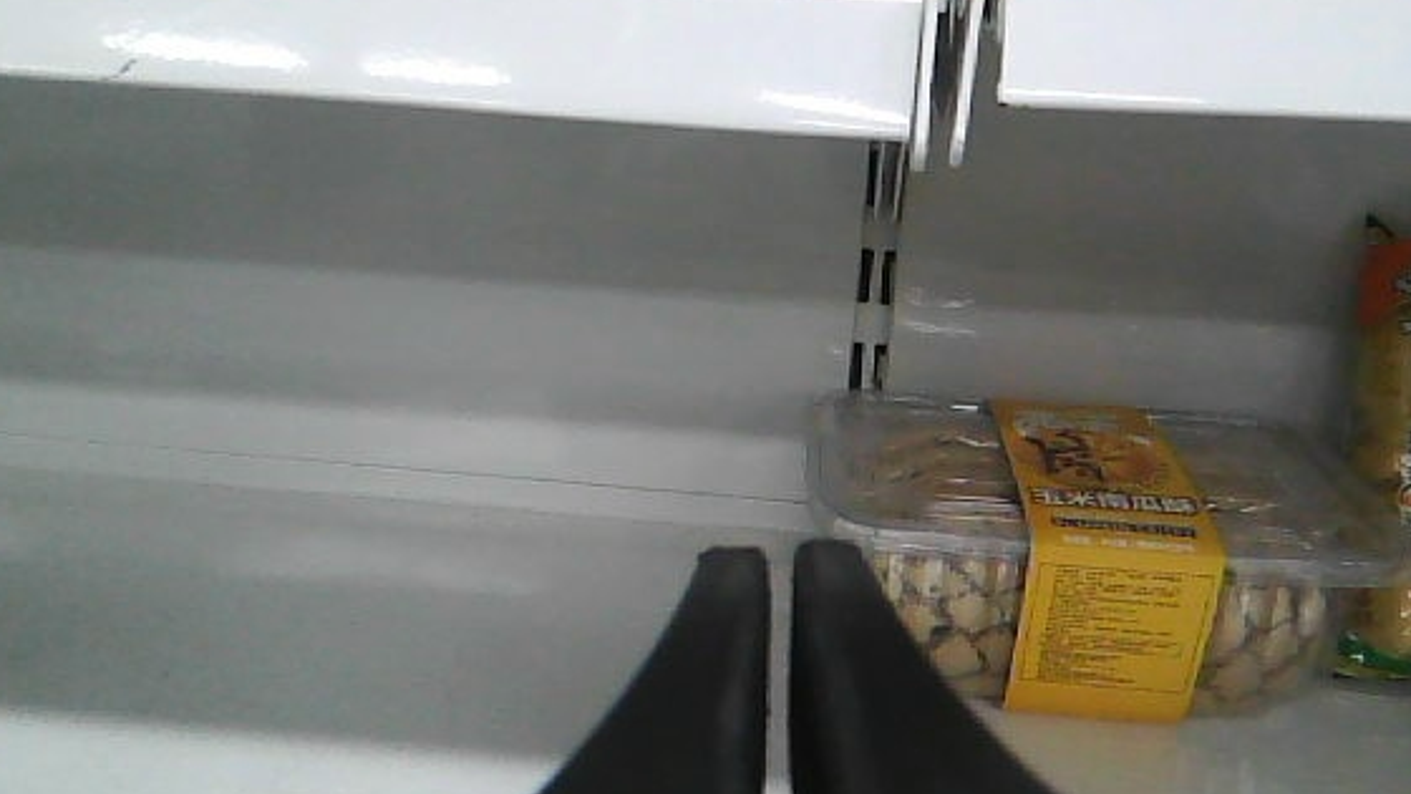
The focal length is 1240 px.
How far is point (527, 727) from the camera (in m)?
0.498
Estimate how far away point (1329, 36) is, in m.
0.223
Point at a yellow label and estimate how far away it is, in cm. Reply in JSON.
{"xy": [1130, 560], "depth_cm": 46.9}
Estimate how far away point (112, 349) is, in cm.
66.9
